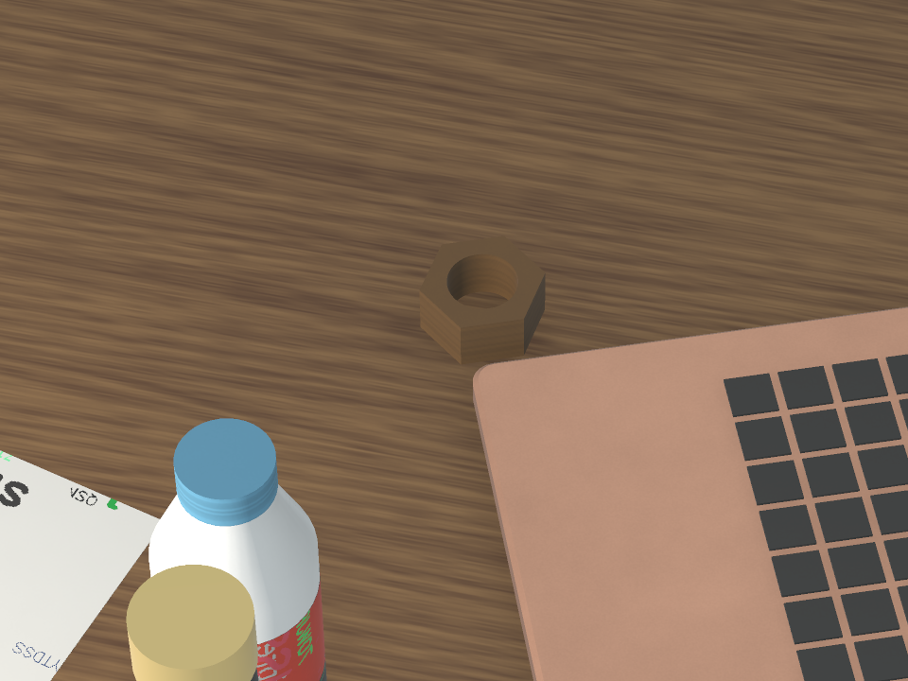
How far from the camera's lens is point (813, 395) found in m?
1.296

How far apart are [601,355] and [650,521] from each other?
7.3 cm

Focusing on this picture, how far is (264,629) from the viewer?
3.731 feet

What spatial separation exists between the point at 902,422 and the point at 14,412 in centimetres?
30.5

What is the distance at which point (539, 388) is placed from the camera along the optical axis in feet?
4.266

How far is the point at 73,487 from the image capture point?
1.290 m

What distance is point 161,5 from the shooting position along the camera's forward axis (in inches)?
56.48

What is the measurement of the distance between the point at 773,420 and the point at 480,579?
0.378 ft

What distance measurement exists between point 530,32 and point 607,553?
9.89 inches

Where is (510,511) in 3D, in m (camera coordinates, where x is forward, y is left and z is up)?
(1.267, -0.019, -0.057)

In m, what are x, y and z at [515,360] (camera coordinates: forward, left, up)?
(1.309, -0.021, -0.007)

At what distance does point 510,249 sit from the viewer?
1.329 meters

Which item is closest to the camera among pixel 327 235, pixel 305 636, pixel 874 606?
pixel 305 636

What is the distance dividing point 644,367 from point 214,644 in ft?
1.455

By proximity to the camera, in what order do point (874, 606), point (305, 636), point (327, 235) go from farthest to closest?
1. point (327, 235)
2. point (874, 606)
3. point (305, 636)

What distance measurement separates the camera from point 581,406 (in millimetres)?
1295

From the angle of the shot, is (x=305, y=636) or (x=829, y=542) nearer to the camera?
(x=305, y=636)

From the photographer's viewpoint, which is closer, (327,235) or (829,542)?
(829,542)

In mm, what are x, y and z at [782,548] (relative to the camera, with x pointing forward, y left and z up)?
(1256, -109, -69)

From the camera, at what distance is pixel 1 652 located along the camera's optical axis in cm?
124.8

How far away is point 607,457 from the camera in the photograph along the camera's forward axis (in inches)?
50.44

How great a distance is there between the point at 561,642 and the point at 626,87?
25.9 cm
